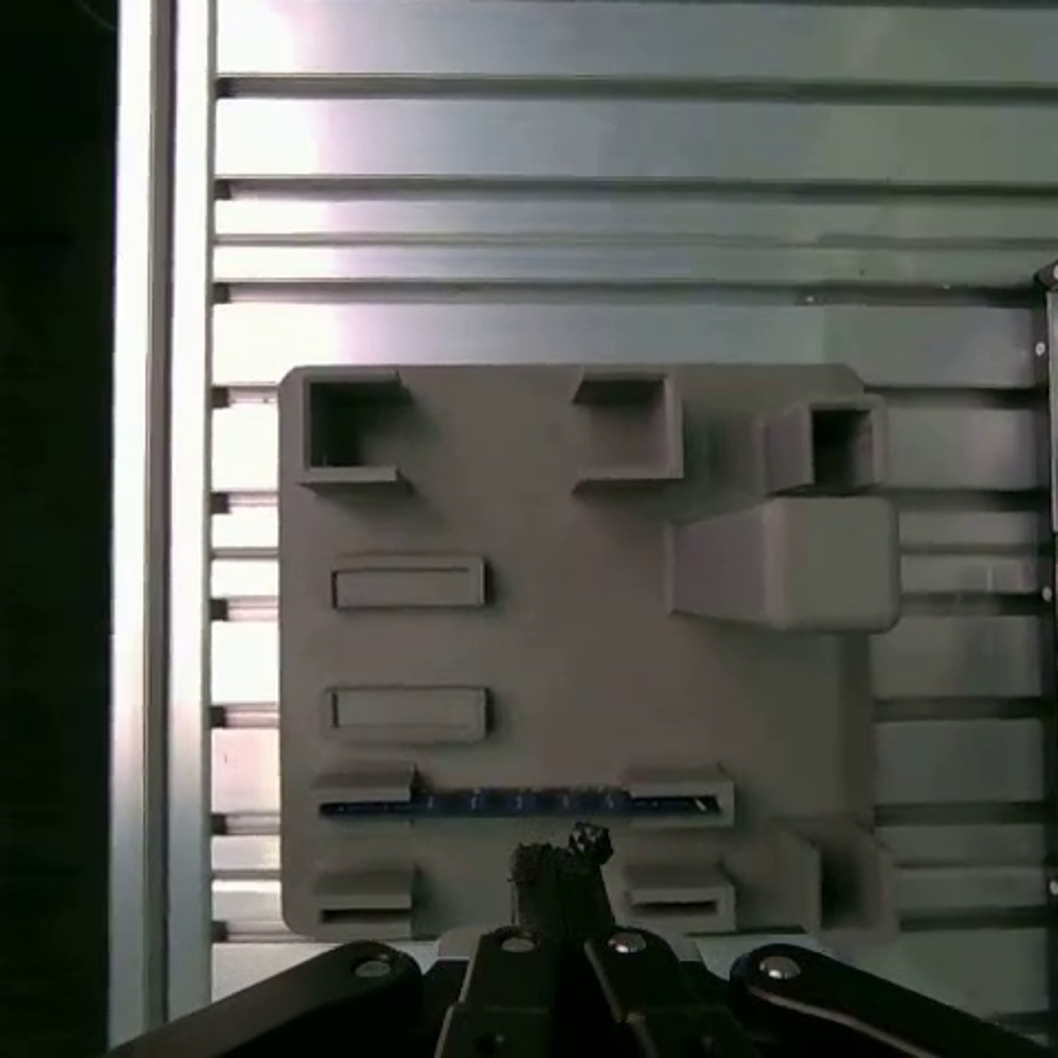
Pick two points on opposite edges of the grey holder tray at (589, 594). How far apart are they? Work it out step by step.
Real size ≈ 21.5 cm
Opposite edges: (283, 653), (867, 653)
Apparent size = 867 - 283 = 584 px
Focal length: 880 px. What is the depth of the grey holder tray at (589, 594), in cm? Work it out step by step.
Depth = focal length × real size / apparent size = 880 × 21.5 / 584 = 32.4 cm
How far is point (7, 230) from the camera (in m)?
1.11
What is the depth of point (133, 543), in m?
0.32
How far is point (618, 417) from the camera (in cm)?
32.0
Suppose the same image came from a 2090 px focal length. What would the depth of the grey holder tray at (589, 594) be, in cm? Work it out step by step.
Depth = focal length × real size / apparent size = 2090 × 21.5 / 584 = 76.9 cm
